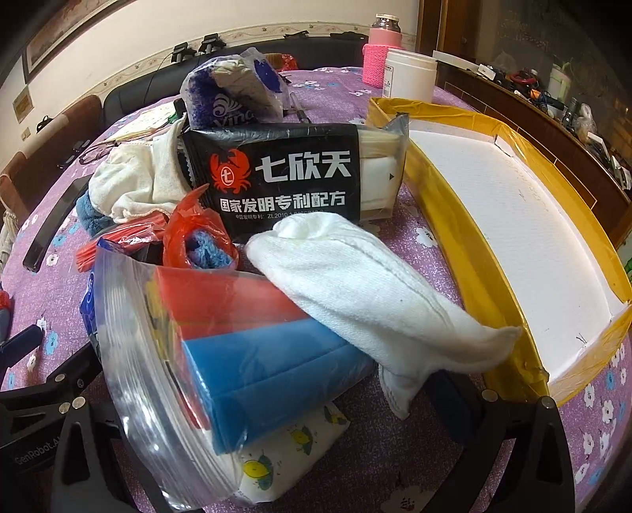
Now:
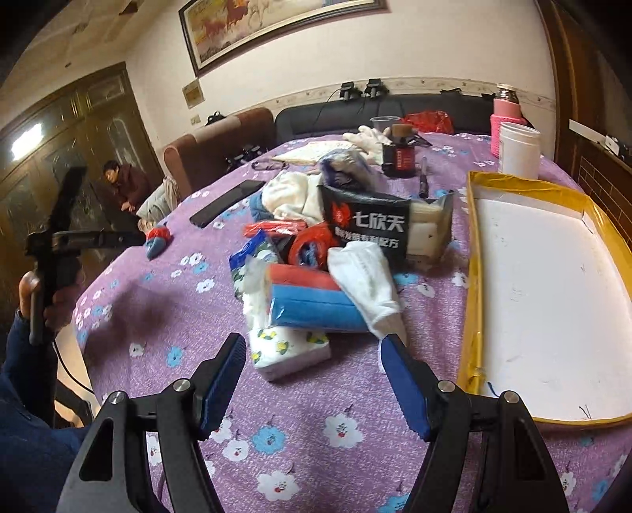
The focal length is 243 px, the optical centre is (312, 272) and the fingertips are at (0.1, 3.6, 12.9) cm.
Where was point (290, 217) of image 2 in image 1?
[137, 213]
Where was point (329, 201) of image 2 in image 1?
[202, 154]
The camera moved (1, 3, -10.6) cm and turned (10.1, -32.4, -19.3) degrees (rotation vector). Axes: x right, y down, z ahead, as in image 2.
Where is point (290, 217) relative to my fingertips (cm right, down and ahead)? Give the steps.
In image 1: (137, 213)
Lens distortion: too large to triangulate
Depth: about 27.5 cm
Right of the camera: about -2.5 cm
Down from the camera: about -6.4 cm
From the fingertips = (right, down, depth) - fingertips = (-2.5, -6.4, 27.5) - (0.1, 3.6, 12.9) = (-2.6, -10.0, 14.6) cm
Would the fingertips close on that exact spot? no
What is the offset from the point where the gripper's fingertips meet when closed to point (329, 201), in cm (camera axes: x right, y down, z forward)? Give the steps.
In image 1: (202, 154)
Lens distortion: too large to triangulate
Depth: about 21.7 cm
Right of the camera: about 1.6 cm
Down from the camera: about -6.6 cm
From the fingertips = (right, down, depth) - fingertips = (1.6, -6.6, 21.7) - (0.1, 3.6, 12.9) = (1.5, -10.2, 8.8) cm
Would the fingertips close on that exact spot? no
